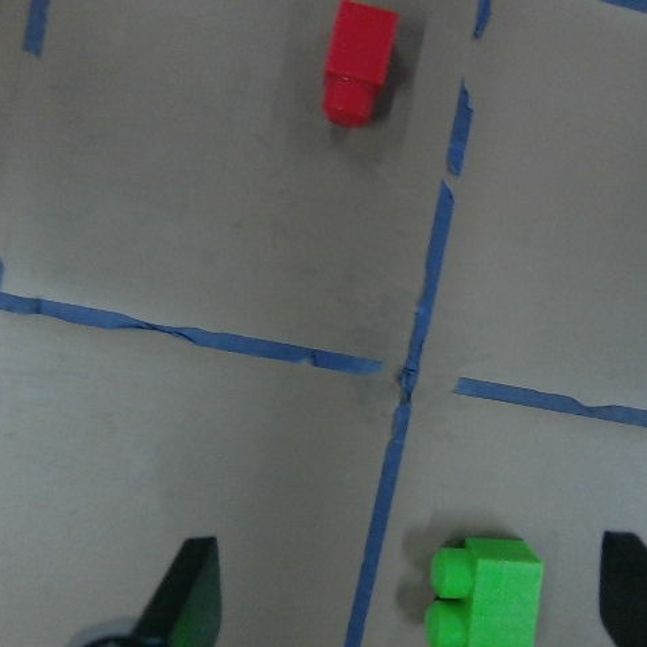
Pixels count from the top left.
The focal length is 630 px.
fingertip distance (the red block at (364, 30)): 26.0cm
gap fingertips the green block at (487, 580): 21.3cm
